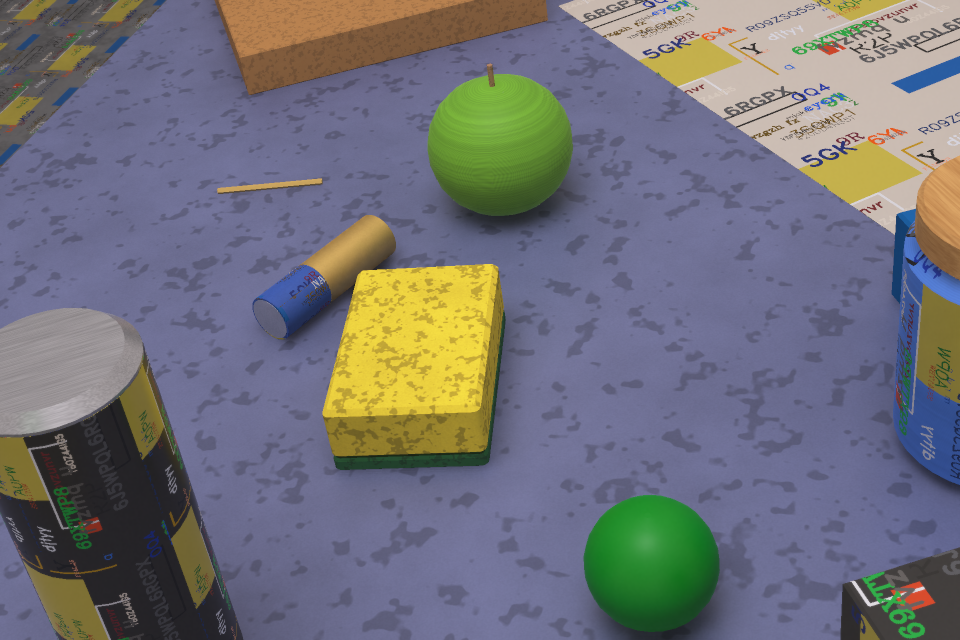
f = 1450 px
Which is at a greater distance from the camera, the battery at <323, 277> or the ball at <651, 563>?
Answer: The battery.
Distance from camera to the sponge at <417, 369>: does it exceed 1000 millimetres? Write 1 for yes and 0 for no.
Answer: 0
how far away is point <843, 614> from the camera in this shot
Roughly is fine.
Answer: 360 millimetres.
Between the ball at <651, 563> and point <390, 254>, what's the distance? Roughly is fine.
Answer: 248 millimetres.
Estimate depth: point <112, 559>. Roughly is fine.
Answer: 407 millimetres.
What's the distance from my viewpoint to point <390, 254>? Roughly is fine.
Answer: 644 millimetres.
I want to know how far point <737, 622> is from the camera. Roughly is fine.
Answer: 463 millimetres.
